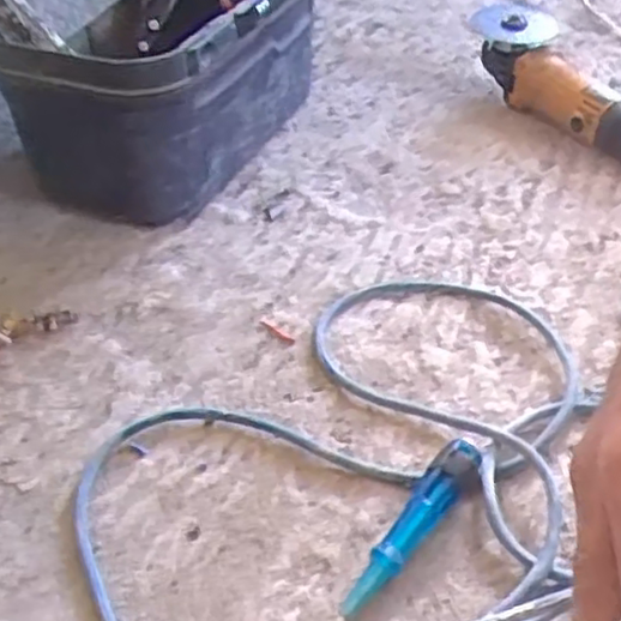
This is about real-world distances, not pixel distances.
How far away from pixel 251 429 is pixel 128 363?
122 mm

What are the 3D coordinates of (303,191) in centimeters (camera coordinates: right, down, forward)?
(-0.6, -11.8, 83.1)

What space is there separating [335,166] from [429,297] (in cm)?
22.1

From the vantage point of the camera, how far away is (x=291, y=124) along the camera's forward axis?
0.906 meters

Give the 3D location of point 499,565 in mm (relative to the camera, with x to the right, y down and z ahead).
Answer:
(119, 161, 527)

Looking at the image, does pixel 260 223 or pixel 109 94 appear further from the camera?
pixel 260 223

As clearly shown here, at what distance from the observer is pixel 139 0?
875mm

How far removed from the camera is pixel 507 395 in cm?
63.1

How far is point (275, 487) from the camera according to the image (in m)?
0.577

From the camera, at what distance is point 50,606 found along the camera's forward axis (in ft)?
1.682

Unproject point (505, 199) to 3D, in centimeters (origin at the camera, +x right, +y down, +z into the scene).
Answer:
(19.2, -11.0, 82.2)

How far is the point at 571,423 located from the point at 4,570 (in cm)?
39.4

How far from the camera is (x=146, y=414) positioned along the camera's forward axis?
62.2 centimetres

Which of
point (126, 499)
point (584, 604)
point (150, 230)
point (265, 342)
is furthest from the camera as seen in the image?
point (150, 230)

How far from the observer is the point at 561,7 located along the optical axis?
1104 mm

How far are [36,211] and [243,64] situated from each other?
0.789 feet

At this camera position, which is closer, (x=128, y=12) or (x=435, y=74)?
(x=128, y=12)

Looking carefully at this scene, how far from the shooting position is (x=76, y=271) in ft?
2.465

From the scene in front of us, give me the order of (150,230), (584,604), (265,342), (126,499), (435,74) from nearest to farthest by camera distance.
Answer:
(584,604)
(126,499)
(265,342)
(150,230)
(435,74)

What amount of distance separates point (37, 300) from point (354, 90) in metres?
0.444

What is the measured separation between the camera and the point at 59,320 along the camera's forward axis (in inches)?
26.78

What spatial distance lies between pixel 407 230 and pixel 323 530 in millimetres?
334
